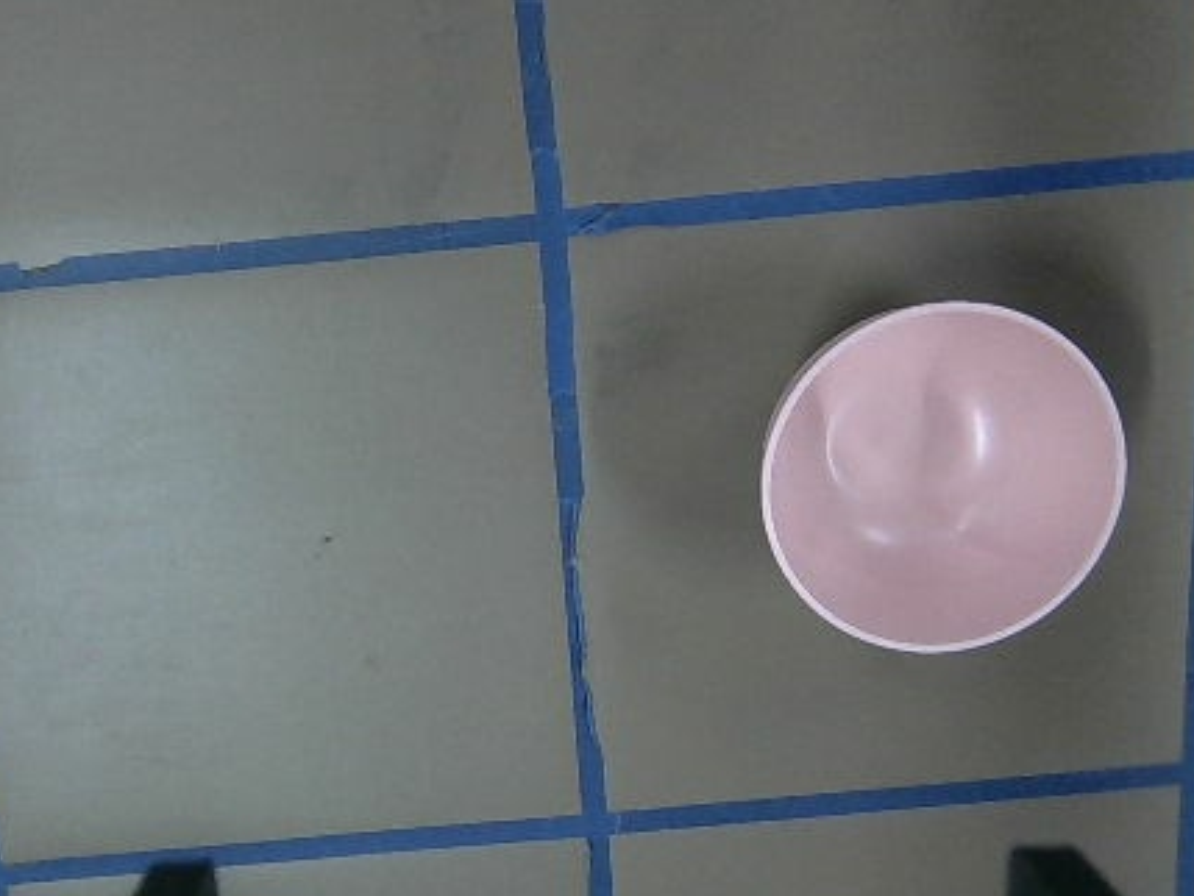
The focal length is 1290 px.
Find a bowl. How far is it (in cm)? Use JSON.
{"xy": [944, 454], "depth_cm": 47.2}
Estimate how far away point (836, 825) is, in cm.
51.4
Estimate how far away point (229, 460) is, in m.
0.476
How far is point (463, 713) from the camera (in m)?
0.501
